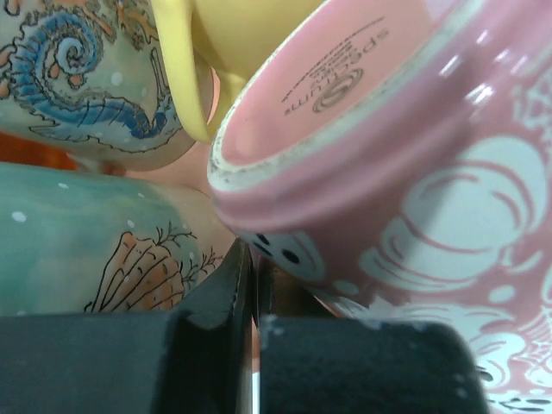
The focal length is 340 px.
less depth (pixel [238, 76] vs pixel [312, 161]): Pixel [312, 161]
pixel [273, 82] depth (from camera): 10.5 cm
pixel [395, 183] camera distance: 6.3 cm
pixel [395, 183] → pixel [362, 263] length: 2.2 cm
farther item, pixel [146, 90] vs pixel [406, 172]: Pixel [146, 90]
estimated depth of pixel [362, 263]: 7.6 cm
